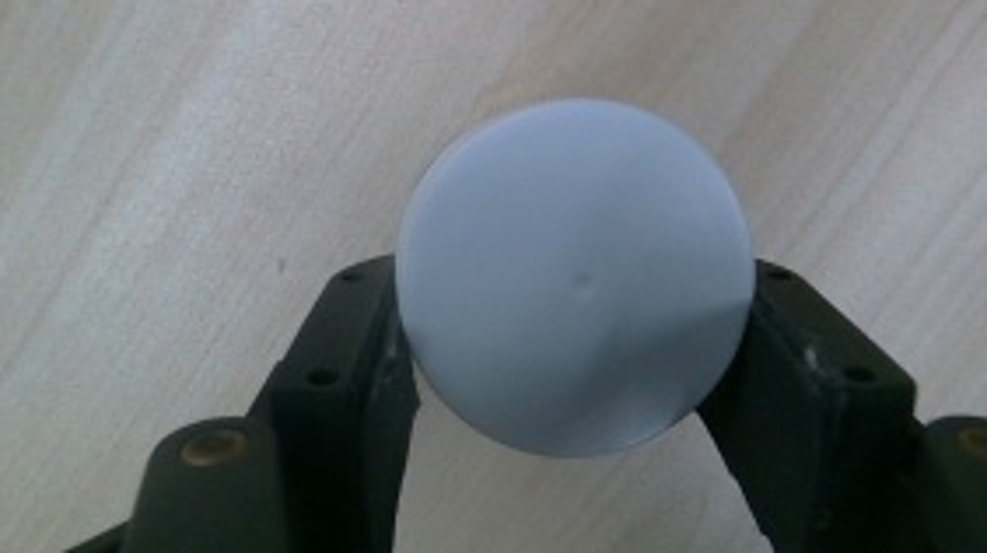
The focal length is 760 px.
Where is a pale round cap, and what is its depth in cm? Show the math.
Location: (575, 299)
Edges: (397, 278), (754, 278)
Span in the image = 754 - 397 = 357 px
Physical span ~ 4.1 cm
Distance = focal length * physical span / span in the image = 760 * 4.1 / 357 = 8.7 cm
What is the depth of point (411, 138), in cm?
13.3
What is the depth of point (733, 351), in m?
0.09
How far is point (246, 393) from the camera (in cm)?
13.8
